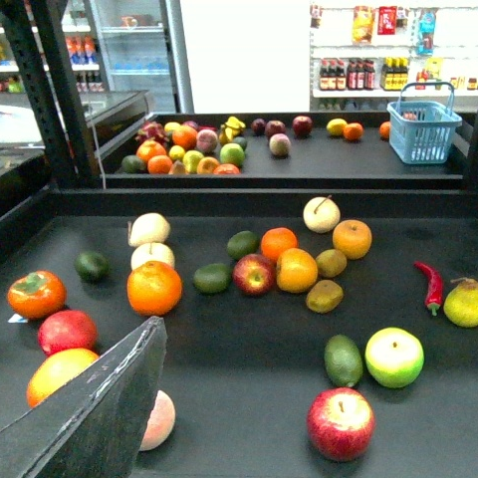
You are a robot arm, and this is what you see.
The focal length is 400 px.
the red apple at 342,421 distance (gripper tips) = 42 cm
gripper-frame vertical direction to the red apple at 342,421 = down
